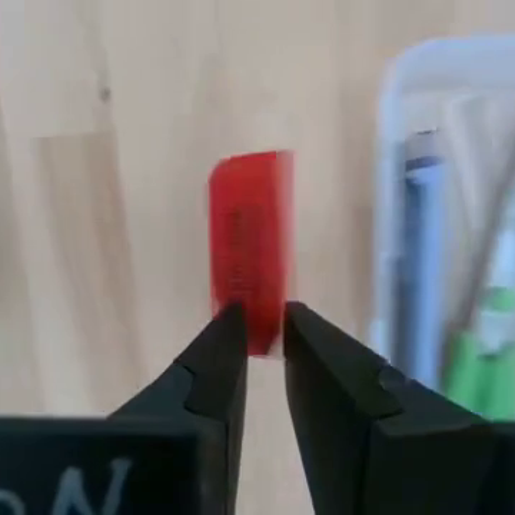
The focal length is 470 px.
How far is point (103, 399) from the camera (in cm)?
20.6
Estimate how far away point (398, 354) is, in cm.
18.9
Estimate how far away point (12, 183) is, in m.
0.198
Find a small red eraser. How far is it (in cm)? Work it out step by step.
Location: (249, 235)
Endpoints: (251, 153), (251, 355)
Span in pixels = 355 - 153 = 202 px
True span ≈ 4.6 cm
Depth = focal length · true span / span in pixels = 470 · 4.6 / 202 = 10.7 cm
